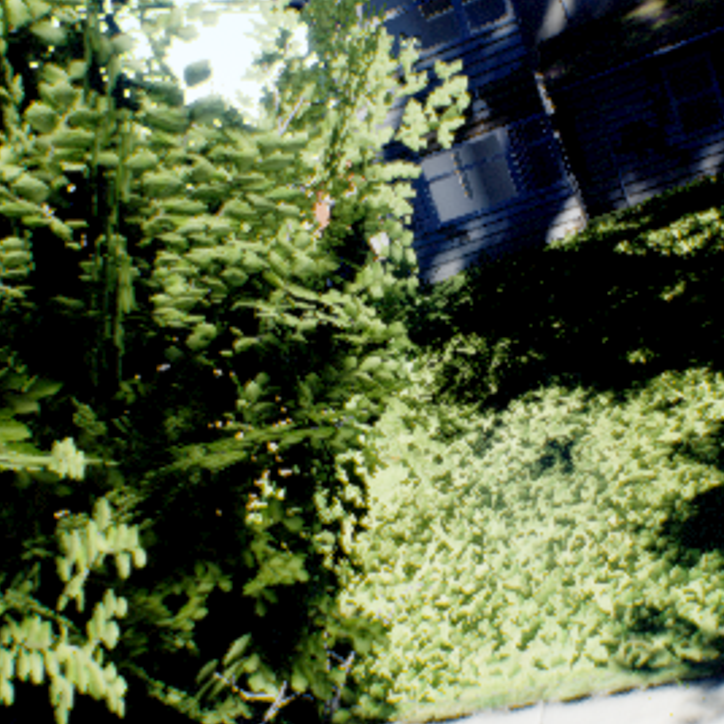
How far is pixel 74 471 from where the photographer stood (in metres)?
2.70

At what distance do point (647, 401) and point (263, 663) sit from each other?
6.79m

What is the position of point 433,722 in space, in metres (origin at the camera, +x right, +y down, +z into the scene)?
(0.55, 2.51, 6.10)

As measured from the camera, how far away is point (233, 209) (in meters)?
2.86

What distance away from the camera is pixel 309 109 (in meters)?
3.95

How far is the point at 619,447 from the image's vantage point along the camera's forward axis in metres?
8.54

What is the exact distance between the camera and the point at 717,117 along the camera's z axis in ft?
57.8

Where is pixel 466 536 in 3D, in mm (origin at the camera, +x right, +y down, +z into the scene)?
(1057, 1665, 8309)

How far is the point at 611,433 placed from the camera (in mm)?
8879

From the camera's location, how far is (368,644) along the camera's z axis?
108 inches

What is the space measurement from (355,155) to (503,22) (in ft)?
50.1

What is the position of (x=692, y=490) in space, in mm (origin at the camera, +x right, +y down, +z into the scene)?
(2951, 1123, 7325)

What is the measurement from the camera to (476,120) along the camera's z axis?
59.3 ft

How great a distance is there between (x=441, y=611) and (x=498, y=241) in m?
12.5

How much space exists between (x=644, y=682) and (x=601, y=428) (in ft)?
12.8

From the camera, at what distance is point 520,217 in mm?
18362

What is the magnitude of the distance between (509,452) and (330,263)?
6.27 m
